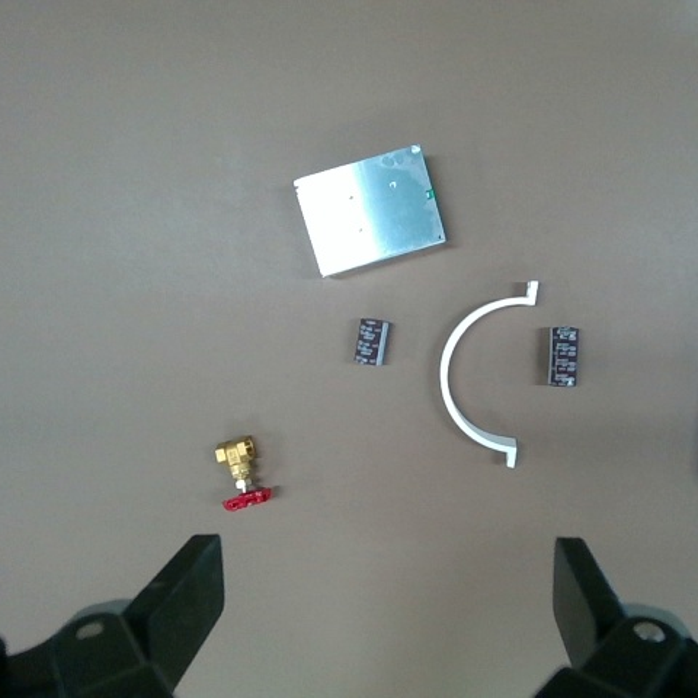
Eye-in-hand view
What's the planar correction from the current tool axis to the silver metal plate at (368, 210), in cm? Return JSON. Use signs: + is right and up.
Answer: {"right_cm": -4.5, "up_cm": 17.1}
What forward advance puts the fingertips level with the silver metal plate at (368, 210), in cm? Return JSON.
Answer: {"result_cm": 41.2}
